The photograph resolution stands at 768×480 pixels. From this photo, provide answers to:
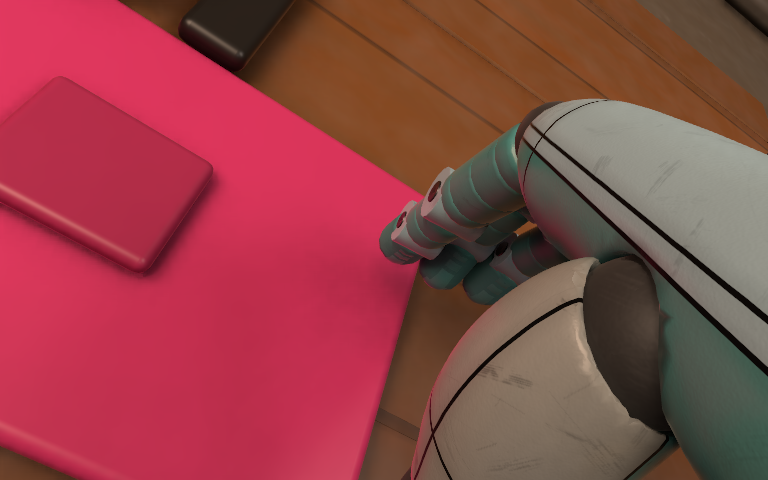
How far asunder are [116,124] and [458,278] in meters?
0.148

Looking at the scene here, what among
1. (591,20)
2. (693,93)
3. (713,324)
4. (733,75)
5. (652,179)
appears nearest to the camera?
(713,324)

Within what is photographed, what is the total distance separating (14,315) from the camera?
0.188 meters

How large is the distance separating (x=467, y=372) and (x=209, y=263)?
159 mm

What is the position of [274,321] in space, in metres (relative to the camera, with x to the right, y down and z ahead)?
(-0.043, 0.032, 0.234)

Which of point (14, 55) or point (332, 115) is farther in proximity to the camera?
point (332, 115)

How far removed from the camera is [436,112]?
14.96 inches

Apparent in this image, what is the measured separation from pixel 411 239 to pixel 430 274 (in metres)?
0.029

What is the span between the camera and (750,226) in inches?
2.87

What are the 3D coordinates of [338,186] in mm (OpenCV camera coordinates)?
(-22, -26, 288)

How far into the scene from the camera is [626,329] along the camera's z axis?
0.081 metres

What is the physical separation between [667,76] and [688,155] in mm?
615

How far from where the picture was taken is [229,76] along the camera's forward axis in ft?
0.943

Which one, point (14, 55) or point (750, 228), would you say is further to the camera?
point (14, 55)

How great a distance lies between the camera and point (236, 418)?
0.680ft

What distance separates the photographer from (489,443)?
3.61 inches

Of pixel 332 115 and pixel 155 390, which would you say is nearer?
pixel 155 390

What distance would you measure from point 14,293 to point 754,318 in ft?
0.668

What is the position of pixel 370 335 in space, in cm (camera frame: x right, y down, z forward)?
(-0.6, 4.1, 25.4)

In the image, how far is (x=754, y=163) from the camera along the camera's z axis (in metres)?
0.085

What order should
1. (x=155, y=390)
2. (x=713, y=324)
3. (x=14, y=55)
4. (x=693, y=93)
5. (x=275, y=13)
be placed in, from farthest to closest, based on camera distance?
(x=693, y=93)
(x=275, y=13)
(x=14, y=55)
(x=155, y=390)
(x=713, y=324)

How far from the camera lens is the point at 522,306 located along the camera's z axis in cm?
9.2
